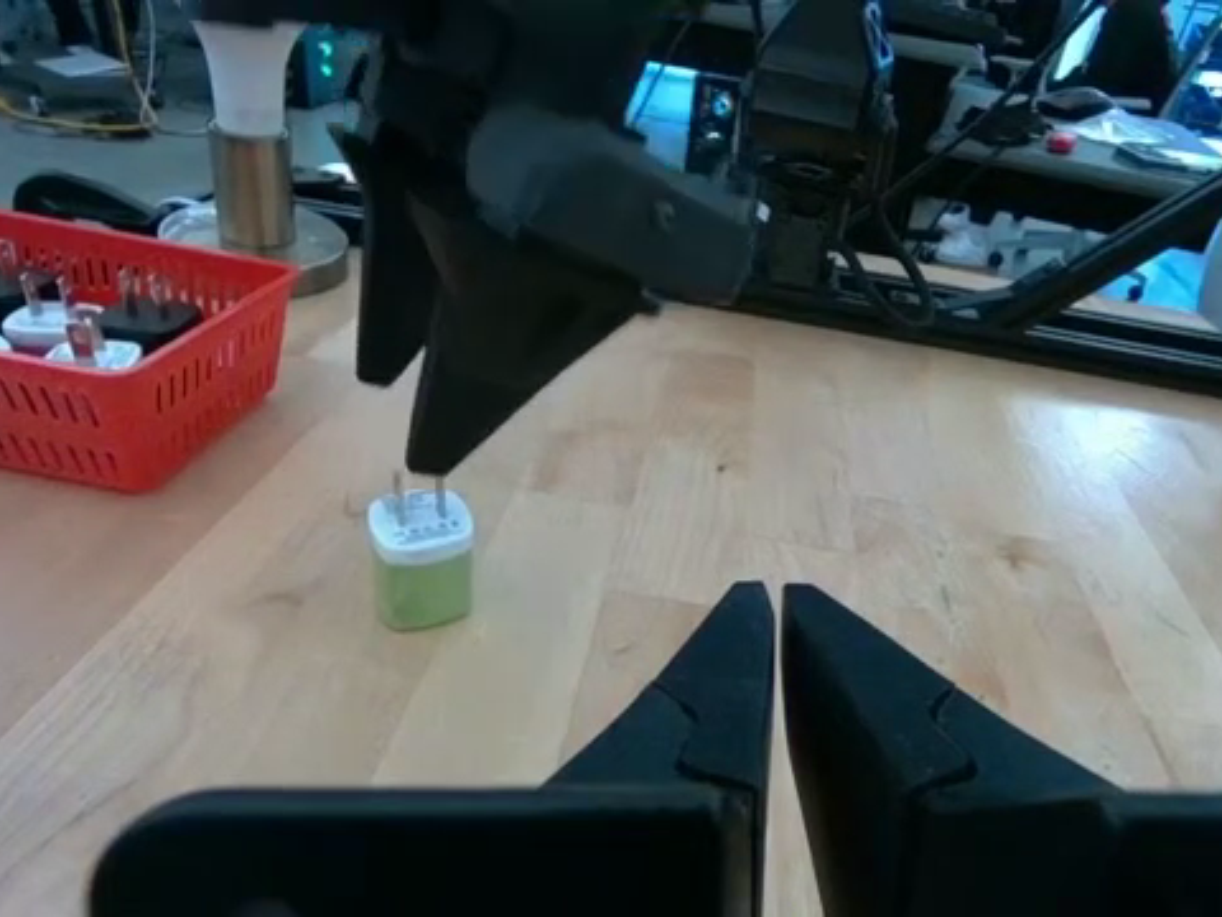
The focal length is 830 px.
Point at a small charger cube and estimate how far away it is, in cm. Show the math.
Pixel: (418, 561)
Edges: (375, 554), (472, 554)
Apparent size = 472 - 375 = 97 px
Actual size ≈ 2.8 cm
Depth = focal length * actual size / apparent size = 830 * 2.8 / 97 = 24.0 cm
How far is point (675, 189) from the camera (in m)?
0.154
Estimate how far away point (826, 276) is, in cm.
54.2
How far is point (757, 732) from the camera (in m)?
0.067
